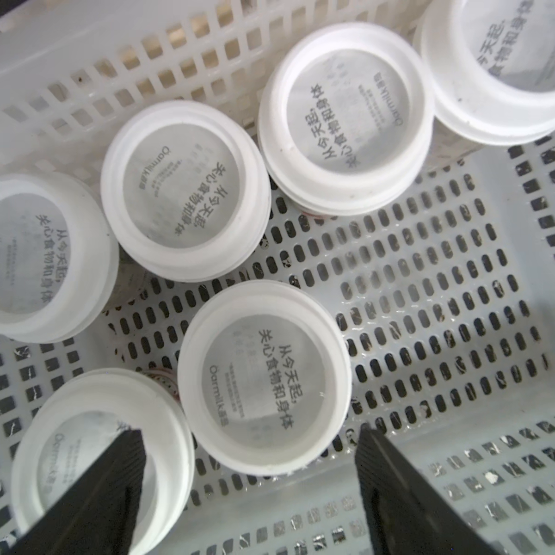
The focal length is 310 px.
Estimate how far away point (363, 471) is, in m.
0.092
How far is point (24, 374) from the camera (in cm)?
15.8
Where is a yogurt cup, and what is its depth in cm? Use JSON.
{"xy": [263, 361], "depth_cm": 12.1}
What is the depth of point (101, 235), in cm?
13.0
